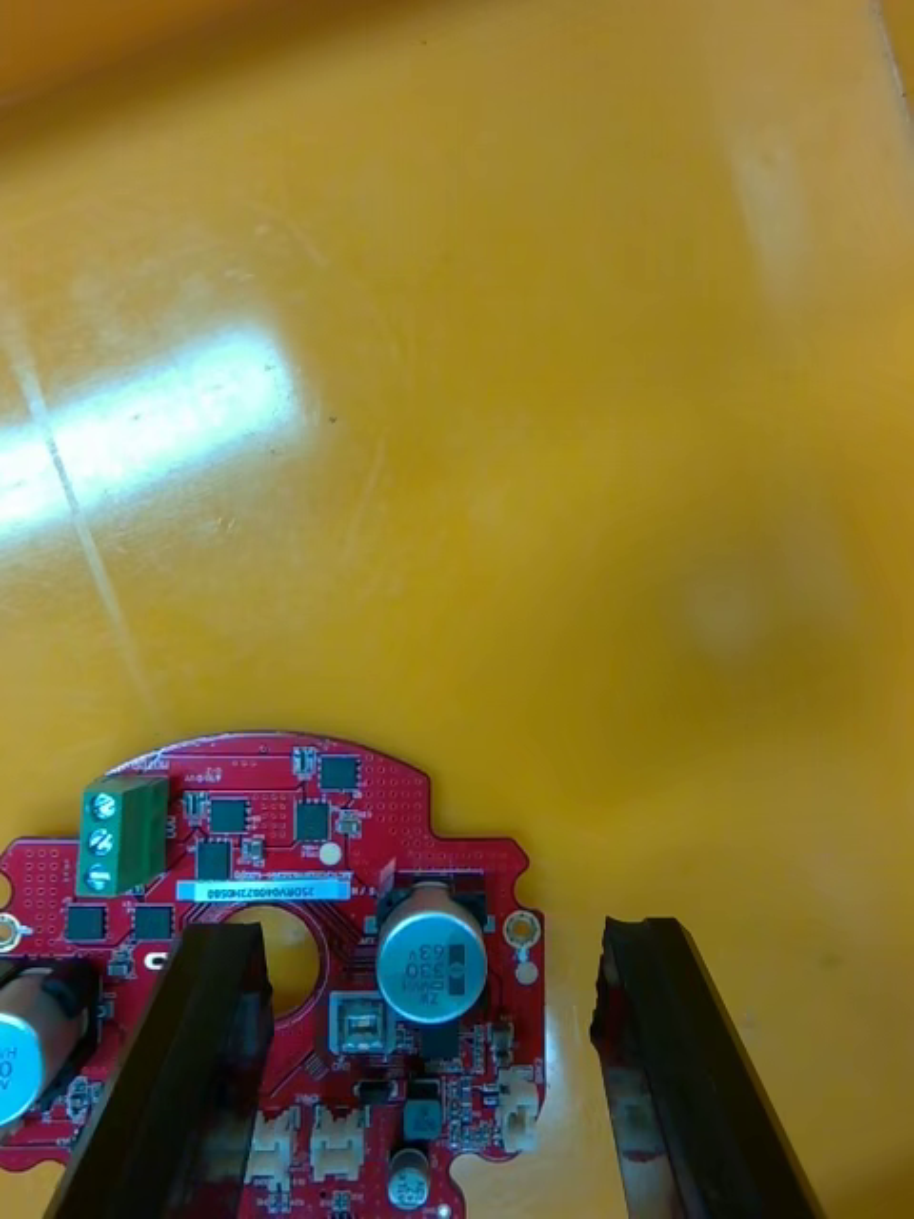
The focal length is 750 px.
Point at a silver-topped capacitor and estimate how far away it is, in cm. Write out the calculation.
Location: (429, 953)
Edges: (432, 882), (432, 1023)
Size in pixels = 1023 − 882 = 141 px
Actual size ≈ 2.0 cm
Distance from the camera = focal length × actual size / size in pixels = 750 × 2.0 / 141 = 10.6 cm
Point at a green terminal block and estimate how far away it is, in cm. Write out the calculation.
Location: (124, 835)
Edges: (120, 895), (125, 777)
Size in pixels = √((125 − 120)² + (895 − 777)²) = 118 px
Actual size ≈ 1.7 cm
Distance from the camera = focal length × actual size / size in pixels = 750 × 1.7 / 118 = 10.8 cm
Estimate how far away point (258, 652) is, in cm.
12.3
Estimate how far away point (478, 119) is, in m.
0.117
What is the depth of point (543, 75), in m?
0.117
